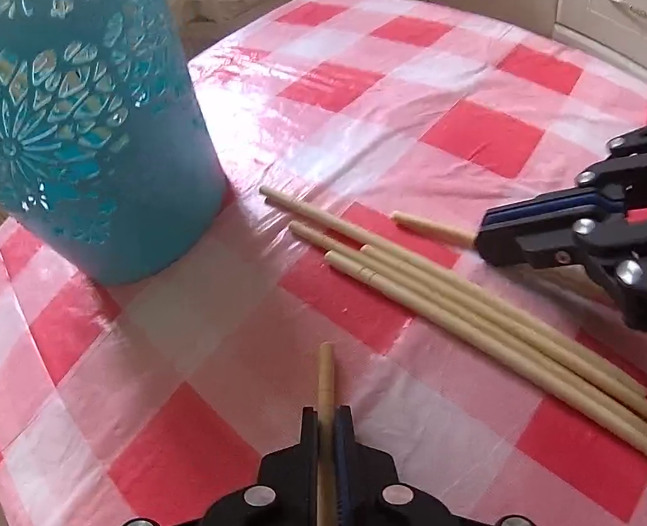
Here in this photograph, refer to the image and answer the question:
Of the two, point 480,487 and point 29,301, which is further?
point 29,301

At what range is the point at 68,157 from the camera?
11.9cm

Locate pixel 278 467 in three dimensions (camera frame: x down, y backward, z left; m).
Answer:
(0.051, -0.087, 0.011)

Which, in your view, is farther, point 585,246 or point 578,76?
point 578,76

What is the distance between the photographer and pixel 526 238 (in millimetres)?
136

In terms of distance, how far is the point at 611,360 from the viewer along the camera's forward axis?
0.395ft

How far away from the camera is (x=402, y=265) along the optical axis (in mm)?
161

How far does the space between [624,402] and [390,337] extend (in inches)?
3.94

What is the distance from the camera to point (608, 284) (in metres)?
0.102

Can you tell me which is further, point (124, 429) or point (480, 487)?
point (124, 429)

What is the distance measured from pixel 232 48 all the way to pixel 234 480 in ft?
1.206

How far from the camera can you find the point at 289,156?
0.222 metres

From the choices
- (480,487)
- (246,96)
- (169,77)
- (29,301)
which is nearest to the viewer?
(480,487)

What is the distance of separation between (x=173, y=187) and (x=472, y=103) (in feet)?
0.610

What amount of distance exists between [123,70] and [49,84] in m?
0.029

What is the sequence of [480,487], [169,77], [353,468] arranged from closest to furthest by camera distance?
[353,468], [480,487], [169,77]

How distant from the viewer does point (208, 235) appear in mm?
198

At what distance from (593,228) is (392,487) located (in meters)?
0.105

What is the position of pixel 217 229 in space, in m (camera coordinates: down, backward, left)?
(-0.018, -0.199, 0.055)

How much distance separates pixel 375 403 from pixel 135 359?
0.111 m

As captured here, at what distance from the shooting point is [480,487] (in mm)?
108

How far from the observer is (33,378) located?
0.167 meters

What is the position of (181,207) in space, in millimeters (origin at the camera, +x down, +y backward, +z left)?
(-28, -178, 68)
